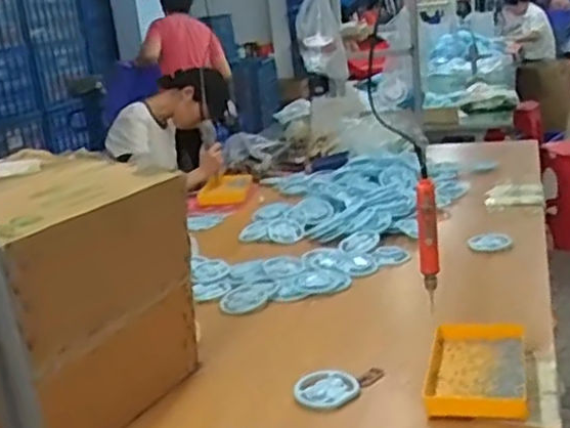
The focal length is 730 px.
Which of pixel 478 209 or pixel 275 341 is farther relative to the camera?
pixel 478 209

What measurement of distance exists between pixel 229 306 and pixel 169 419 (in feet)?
1.204

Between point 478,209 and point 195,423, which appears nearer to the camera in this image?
point 195,423

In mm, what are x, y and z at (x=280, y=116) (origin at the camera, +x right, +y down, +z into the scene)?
(-16, -389, 2895)

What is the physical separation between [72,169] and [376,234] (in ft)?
2.322

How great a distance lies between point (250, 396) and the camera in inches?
44.82

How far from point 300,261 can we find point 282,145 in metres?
0.931

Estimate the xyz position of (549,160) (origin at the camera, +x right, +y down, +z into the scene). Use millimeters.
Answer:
(911, -185, 2479)

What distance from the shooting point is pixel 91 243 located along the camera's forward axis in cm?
97.7

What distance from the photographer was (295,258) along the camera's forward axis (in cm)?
158.0

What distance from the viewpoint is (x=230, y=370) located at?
1.241m

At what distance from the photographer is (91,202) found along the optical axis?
99.8 centimetres

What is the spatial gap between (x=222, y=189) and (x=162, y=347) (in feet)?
3.378

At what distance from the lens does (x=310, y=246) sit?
165.1 centimetres

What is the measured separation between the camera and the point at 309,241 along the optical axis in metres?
1.700

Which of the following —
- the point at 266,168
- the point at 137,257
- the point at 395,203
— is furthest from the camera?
the point at 266,168

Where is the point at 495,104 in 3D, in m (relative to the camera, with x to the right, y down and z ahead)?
(0.702, -0.363, 2.399)

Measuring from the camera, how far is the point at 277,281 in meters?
1.477

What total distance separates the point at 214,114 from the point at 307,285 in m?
0.941

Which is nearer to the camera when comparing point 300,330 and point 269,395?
point 269,395

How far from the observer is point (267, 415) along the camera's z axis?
1071mm

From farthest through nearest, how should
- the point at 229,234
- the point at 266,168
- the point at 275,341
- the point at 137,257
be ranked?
the point at 266,168
the point at 229,234
the point at 275,341
the point at 137,257

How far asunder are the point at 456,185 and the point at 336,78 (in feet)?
2.004
